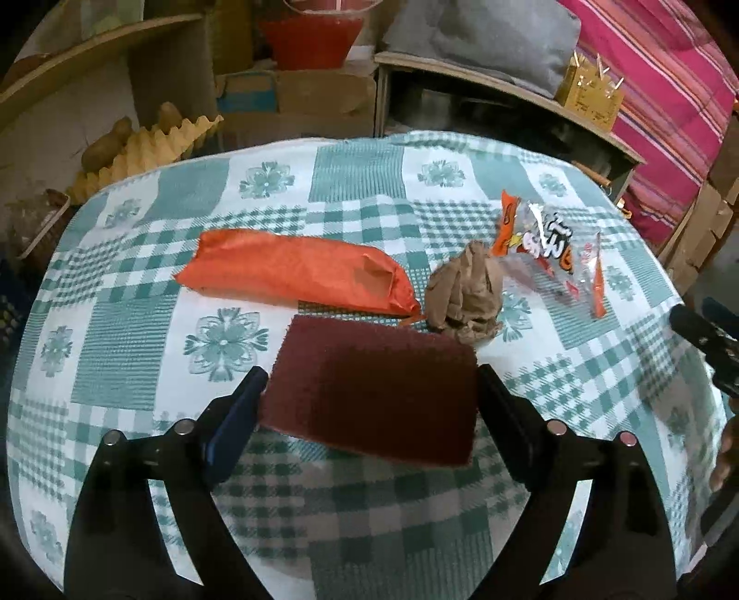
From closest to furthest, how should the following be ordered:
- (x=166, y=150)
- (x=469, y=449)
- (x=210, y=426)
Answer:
(x=210, y=426) < (x=469, y=449) < (x=166, y=150)

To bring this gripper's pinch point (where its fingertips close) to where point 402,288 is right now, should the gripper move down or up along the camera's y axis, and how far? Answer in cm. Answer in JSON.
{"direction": "up", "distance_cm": 3.8}

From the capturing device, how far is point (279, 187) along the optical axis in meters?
0.219

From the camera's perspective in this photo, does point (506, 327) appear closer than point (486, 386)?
No

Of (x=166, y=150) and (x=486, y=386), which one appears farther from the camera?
(x=166, y=150)

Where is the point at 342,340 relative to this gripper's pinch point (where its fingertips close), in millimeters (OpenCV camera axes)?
(-11, -15, -13)

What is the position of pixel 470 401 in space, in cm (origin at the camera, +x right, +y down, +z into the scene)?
(3.9, 4.2, 10.1)

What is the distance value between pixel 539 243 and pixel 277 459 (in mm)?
188

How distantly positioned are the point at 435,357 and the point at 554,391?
0.282ft

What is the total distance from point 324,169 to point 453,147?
14.4 centimetres

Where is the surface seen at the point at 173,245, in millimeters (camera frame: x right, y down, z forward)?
(-145, -36, 173)

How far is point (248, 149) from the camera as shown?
234 millimetres

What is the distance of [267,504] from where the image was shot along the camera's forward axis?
0.299 feet

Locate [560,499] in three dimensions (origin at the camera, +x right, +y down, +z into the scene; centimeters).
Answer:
(4.4, 4.8, 4.1)

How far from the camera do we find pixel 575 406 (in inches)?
4.93

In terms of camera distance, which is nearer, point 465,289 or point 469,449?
point 469,449

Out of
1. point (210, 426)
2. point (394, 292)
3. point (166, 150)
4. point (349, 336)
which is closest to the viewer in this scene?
point (210, 426)

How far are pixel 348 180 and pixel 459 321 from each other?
16.0cm

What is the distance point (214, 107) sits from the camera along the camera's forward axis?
45.5cm

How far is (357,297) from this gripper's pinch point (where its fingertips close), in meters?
0.036

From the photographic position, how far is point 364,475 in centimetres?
10.5

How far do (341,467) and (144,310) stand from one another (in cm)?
14.9

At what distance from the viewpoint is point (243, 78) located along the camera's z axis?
42.6 cm

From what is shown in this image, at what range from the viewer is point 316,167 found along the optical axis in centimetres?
23.3

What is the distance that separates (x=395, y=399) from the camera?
0.102 m

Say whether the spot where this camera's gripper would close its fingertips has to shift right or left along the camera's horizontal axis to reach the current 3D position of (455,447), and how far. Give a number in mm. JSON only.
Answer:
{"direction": "right", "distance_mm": 31}

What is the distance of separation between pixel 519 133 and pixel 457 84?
9.37 inches
